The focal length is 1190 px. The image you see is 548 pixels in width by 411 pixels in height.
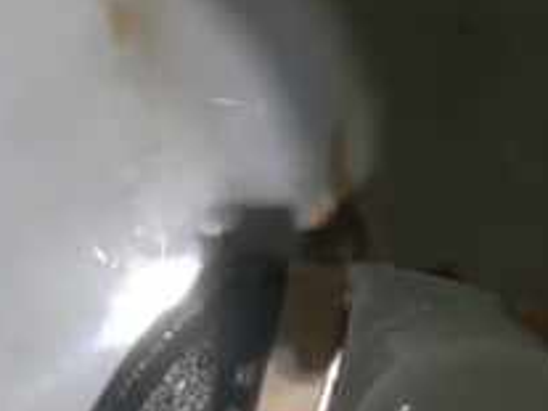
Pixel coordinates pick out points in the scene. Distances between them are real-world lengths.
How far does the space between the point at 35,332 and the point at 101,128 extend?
0.180ft

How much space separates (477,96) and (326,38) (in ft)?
0.136

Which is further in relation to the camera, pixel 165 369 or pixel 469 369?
pixel 165 369

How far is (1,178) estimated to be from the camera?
12.07 inches

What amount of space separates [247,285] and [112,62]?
68 mm

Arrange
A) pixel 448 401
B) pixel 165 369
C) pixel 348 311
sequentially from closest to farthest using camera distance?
pixel 448 401 → pixel 348 311 → pixel 165 369

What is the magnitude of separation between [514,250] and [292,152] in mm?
62

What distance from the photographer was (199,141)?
1.003 ft

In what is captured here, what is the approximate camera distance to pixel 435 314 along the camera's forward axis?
0.224 m

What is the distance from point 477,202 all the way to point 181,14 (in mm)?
90

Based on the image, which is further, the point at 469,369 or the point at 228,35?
the point at 228,35

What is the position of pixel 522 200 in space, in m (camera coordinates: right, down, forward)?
(0.064, -0.001, 0.306)

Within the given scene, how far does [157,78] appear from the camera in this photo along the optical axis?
305mm

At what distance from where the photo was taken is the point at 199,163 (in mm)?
306

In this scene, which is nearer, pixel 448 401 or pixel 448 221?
pixel 448 401

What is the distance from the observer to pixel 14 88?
1.002ft

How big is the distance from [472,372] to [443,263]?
4.60 inches

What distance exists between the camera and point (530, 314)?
0.953 feet

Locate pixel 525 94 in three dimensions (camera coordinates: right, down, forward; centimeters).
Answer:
(6.4, -2.8, 30.5)

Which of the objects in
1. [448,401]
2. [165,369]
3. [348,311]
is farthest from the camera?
[165,369]

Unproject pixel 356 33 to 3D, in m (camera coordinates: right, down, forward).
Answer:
(0.021, -0.044, 0.304)

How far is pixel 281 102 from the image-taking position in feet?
1.001

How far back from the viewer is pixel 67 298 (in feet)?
1.010
